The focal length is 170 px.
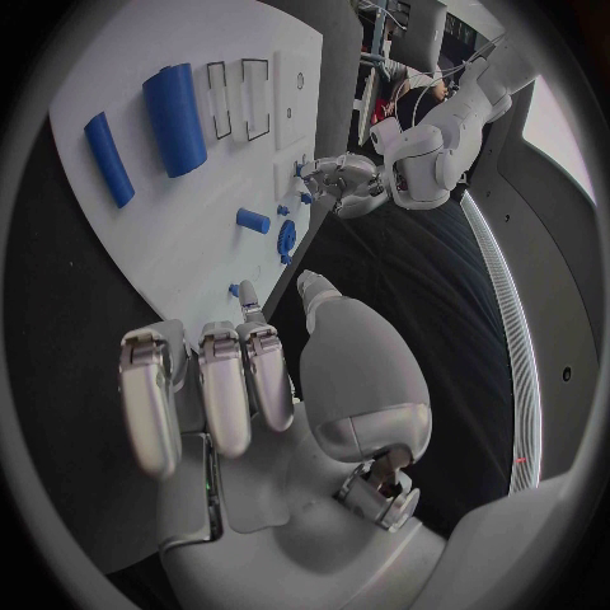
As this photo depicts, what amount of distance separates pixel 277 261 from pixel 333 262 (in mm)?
604

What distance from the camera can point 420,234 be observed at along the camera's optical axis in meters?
1.134

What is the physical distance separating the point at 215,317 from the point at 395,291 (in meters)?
0.899

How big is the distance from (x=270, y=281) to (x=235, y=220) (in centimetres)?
17.7

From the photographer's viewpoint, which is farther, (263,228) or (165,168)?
(263,228)

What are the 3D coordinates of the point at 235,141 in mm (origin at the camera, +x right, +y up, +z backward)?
(-68, 137, -140)

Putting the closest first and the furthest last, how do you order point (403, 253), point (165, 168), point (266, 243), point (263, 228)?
point (165, 168), point (263, 228), point (266, 243), point (403, 253)

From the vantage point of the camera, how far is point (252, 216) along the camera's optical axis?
0.169 metres

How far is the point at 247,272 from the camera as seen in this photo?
0.245 meters

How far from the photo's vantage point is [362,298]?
0.808 meters

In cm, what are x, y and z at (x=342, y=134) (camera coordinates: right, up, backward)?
(14.7, 47.9, -47.1)

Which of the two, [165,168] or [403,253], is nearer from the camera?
[165,168]

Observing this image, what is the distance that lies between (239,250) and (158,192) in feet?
0.386

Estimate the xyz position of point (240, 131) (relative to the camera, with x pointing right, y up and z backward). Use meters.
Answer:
(-0.059, 0.137, -0.129)

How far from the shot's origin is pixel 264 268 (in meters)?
0.310

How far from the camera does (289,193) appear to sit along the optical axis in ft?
0.966

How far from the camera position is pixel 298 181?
0.305 m

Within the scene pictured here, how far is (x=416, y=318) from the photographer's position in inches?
30.37

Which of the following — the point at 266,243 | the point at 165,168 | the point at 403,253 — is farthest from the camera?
the point at 403,253

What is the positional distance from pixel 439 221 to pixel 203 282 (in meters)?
2.058

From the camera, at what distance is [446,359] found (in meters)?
0.675

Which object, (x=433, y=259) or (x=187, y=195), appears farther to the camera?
(x=433, y=259)

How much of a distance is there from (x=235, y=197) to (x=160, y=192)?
0.086 m
